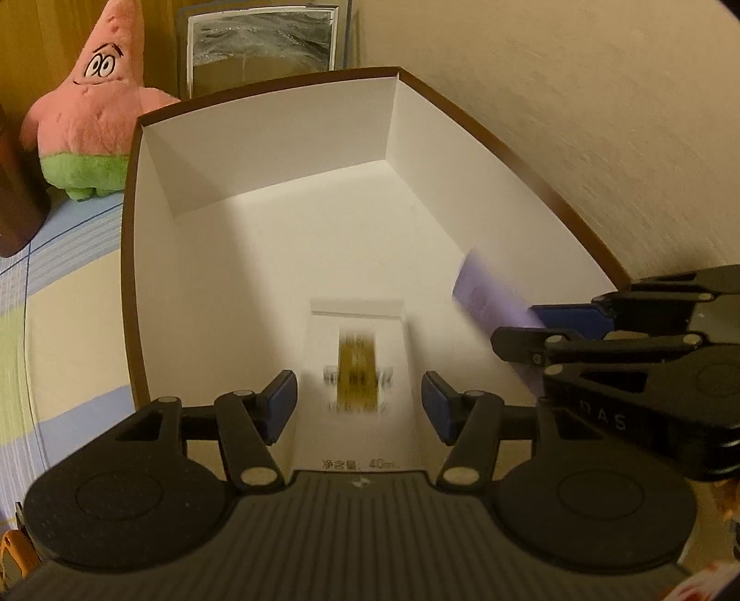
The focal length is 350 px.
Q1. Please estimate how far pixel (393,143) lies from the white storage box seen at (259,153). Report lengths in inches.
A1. 5.6

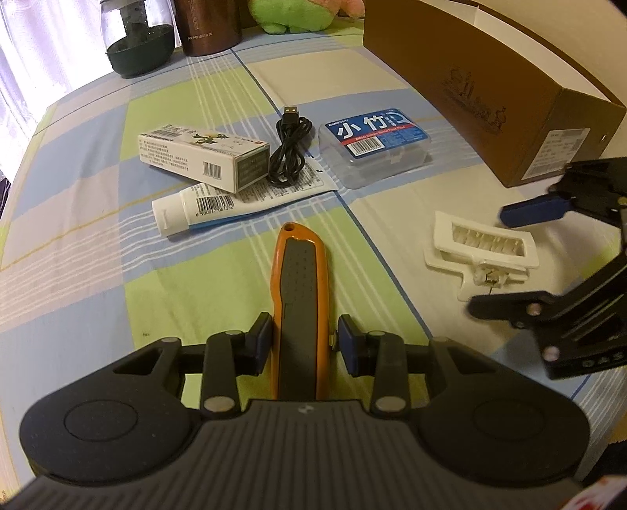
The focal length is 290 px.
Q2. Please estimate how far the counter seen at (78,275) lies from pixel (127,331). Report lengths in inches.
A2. 3.0

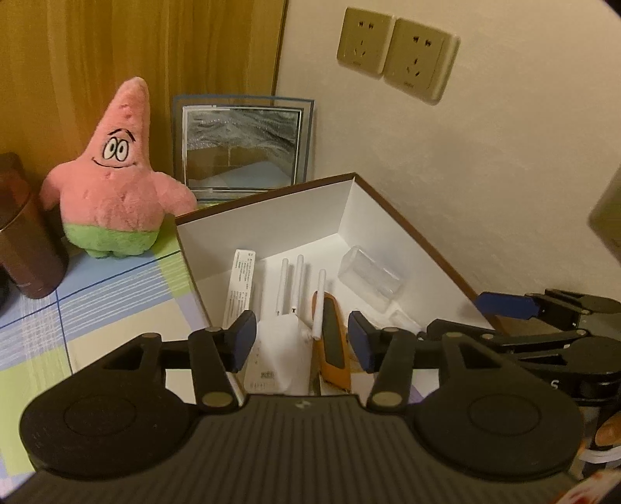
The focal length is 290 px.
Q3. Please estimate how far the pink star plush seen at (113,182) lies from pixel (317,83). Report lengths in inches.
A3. 13.3

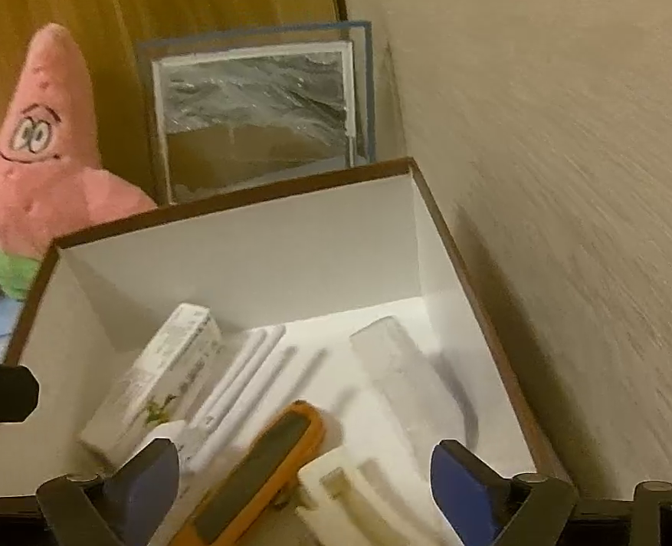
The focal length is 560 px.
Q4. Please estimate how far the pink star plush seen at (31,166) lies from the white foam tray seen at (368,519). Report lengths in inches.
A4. 15.0

